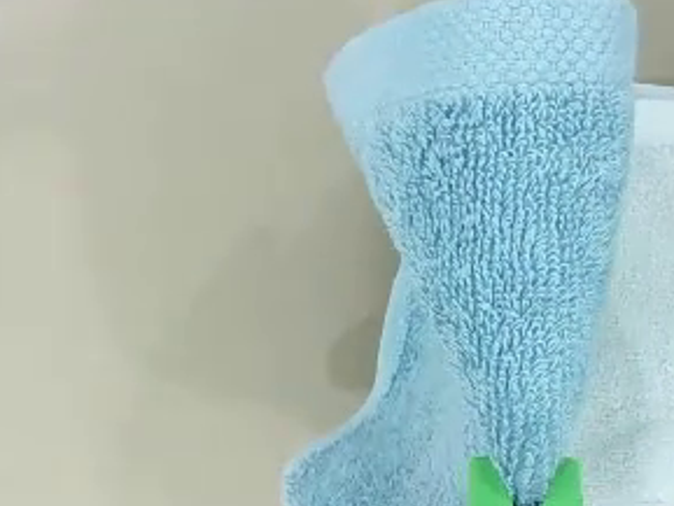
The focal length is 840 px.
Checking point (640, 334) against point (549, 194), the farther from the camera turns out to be point (640, 334).
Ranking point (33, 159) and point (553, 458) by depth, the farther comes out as point (33, 159).
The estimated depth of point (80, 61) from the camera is 350 mm.
